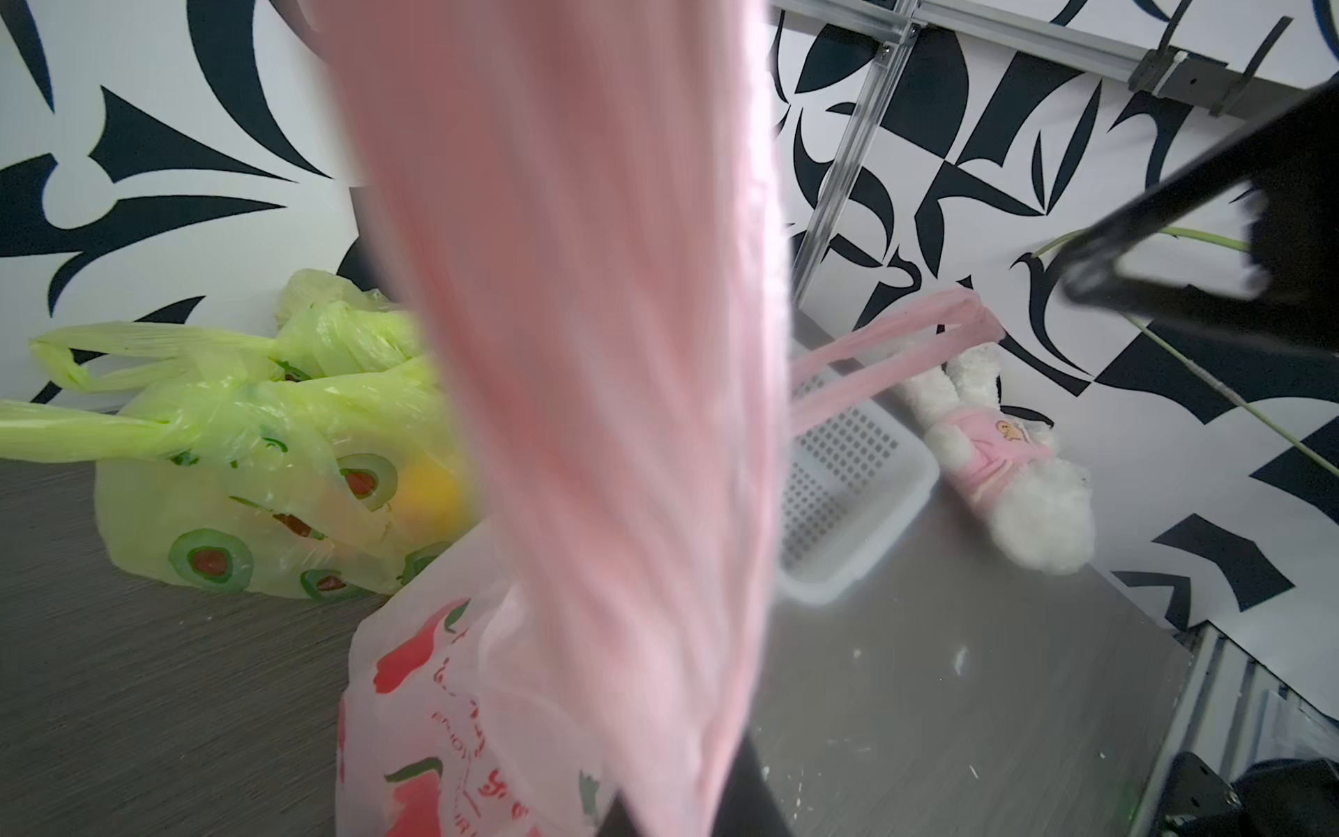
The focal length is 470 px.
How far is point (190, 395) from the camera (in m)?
0.244
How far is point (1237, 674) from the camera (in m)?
0.520
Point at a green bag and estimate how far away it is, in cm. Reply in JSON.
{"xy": [281, 463], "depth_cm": 26.6}
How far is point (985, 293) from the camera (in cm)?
69.2
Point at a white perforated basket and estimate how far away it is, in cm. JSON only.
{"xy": [862, 466], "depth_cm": 54.6}
